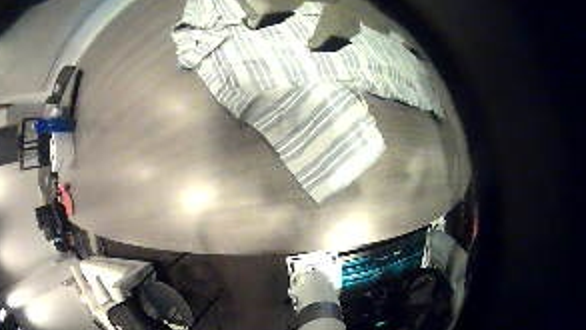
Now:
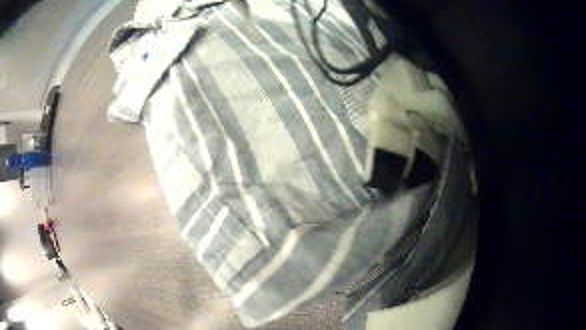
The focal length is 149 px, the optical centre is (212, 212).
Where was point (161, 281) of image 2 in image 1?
[208, 166]
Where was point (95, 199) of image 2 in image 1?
[157, 132]
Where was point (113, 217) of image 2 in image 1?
[176, 138]
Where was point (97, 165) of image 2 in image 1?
[163, 111]
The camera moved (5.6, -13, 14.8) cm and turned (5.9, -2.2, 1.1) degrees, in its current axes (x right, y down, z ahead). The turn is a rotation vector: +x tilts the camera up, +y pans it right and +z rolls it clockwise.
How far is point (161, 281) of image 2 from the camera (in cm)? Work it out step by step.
Match in image 1: (208, 166)
Lens distortion: too large to triangulate
Depth by eye ≈ 14.2 cm
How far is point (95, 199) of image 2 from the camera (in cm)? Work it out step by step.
Match in image 1: (157, 132)
Lens distortion: too large to triangulate
Depth by eye ≈ 18.5 cm
